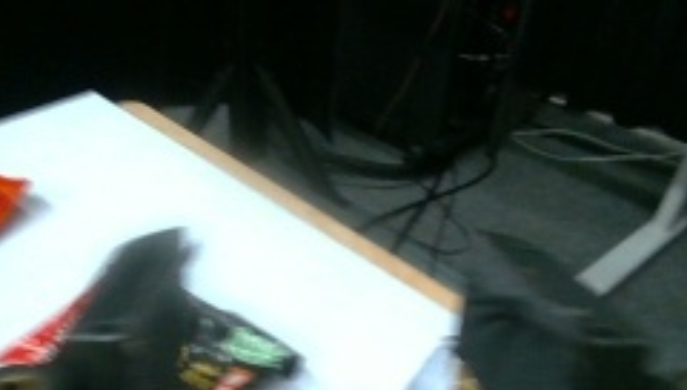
<question>Which has the larger distance to the camera, the point at (676, 153) or the point at (67, 7)?</question>
<answer>That would be the point at (676, 153).</answer>
<question>Can you estimate how far the point at (67, 7) is from the point at (676, 153)? Round it.</question>
<answer>The distance is about 1.7 m.</answer>
<question>Guess how far the point at (193, 205) is from the lens. Round it.</question>
<answer>Estimated at 0.5 m.</answer>
<question>The point at (622, 288) — depth? Round it.</question>
<answer>It's 1.5 m away.</answer>
<question>Is the point at (10, 4) less than 3 m away from where the picture was taken? Yes or no?</question>
<answer>yes</answer>
<question>Compare the point at (671, 7) with the point at (416, 21): which one is closer to the camera?</question>
<answer>The point at (416, 21) sits closer.</answer>
<question>Quick check: how far is the point at (193, 205) from the point at (671, 7)? Round it.</question>
<answer>About 1.8 m apart.</answer>
